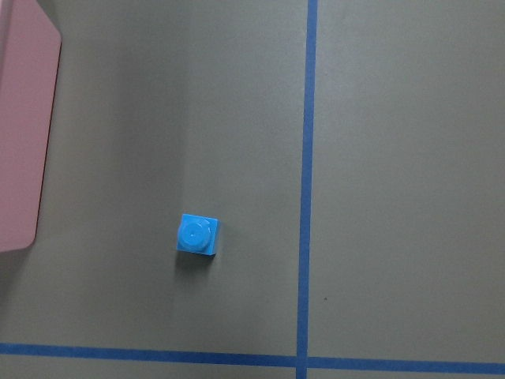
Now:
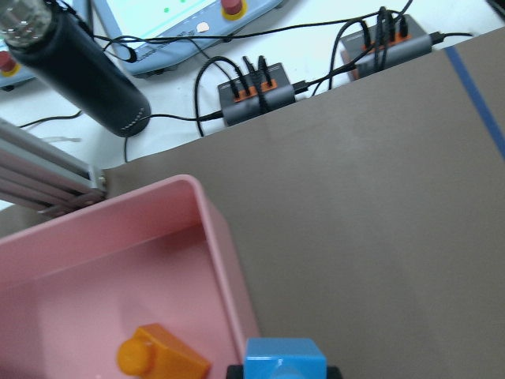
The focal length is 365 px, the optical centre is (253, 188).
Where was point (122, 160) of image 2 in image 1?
out of view
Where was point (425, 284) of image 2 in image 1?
[198, 143]
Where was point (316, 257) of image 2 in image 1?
[124, 93]
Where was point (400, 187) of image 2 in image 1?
[216, 64]
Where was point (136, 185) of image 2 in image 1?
out of view
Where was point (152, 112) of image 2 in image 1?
out of view
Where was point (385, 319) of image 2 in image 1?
[156, 158]
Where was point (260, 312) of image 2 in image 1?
[60, 120]
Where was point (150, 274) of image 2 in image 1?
out of view
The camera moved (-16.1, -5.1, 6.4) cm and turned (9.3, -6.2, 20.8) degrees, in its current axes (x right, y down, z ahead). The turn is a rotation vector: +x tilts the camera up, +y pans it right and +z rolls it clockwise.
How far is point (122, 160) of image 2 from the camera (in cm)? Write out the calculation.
In image 1: out of view, so can't triangulate
Estimated depth ~ 51.7 cm
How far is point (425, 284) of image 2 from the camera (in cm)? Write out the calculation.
In image 1: (198, 143)
Lens distortion: small
Corrected for the turn = (198, 143) rotated by (-9.3, 6.2, -20.8) degrees = (236, 216)
Shift in x = 236 - 425 = -189 px
Pixels from centre = 236 - 253 = -17 px
Depth = (focal length * move right - pixels from centre * move ahead) / shift = (365 * (-16.1) - (-17) * 6.4) / (-189) = (-5876.5 - (-108.8)) / (-189) = -5767.7 / (-189) = 30.5 cm
